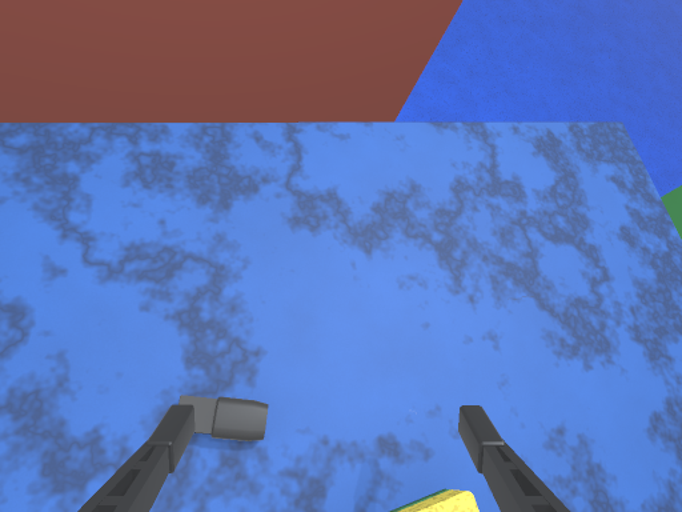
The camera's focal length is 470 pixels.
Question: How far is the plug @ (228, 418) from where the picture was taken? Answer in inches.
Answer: 7.9in.

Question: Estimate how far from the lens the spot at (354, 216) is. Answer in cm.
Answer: 26.9cm.

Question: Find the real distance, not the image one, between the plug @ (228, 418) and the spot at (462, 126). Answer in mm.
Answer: 237mm.

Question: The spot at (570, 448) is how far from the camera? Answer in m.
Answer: 0.248m.

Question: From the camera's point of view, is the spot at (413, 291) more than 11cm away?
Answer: Yes.

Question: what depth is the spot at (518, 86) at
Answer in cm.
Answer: 137.5cm.

